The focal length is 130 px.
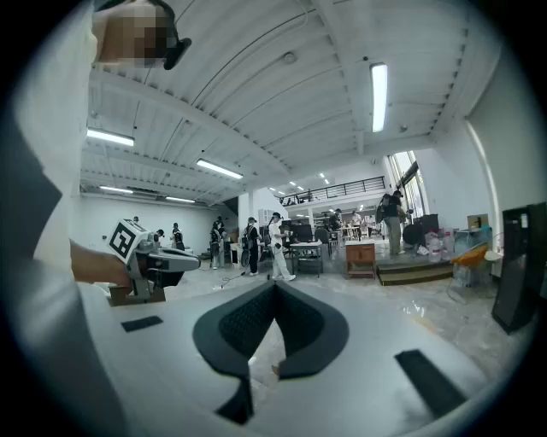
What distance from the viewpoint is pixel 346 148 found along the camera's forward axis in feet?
8.776

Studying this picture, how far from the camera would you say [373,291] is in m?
1.635

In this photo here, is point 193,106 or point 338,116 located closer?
point 193,106

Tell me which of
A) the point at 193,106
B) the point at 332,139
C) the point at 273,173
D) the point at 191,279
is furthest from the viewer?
the point at 273,173

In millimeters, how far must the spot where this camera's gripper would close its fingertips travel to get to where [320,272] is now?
3542

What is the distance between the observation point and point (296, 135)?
222.0 cm

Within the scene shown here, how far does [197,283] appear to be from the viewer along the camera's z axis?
2596mm

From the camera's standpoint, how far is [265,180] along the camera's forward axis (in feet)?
13.512

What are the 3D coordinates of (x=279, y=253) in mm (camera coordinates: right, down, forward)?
(134, 926, 2790)

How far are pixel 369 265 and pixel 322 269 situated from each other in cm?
115.3

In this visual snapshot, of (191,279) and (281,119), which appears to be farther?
(191,279)

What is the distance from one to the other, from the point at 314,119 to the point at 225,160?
219.0 cm

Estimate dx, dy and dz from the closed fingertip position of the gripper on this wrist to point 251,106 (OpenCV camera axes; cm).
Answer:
(-30.4, -160.7, 143.5)

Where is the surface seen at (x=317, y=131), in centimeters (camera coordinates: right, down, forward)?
(84.5, -155.5, 212.9)

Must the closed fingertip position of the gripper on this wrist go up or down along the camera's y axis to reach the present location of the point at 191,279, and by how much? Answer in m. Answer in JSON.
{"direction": "down", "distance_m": 1.731}

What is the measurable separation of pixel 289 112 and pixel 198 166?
262.8 cm

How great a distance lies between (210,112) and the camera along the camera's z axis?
152.5 centimetres

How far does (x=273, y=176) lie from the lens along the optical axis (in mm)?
3927

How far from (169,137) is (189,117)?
0.881 meters

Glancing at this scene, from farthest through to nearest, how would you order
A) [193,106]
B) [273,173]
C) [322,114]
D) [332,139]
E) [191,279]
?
[273,173], [191,279], [332,139], [322,114], [193,106]

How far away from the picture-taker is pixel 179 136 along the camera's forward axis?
6.140ft

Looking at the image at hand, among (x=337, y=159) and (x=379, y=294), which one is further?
(x=337, y=159)

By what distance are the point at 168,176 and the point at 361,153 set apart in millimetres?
5327

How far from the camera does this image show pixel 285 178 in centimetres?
373.4

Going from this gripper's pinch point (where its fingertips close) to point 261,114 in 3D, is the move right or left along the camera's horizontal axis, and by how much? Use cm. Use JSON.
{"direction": "left", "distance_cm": 18.1}

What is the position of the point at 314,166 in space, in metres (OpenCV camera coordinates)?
(1.108, -1.241, 3.272)

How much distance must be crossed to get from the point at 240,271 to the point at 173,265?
3.919m
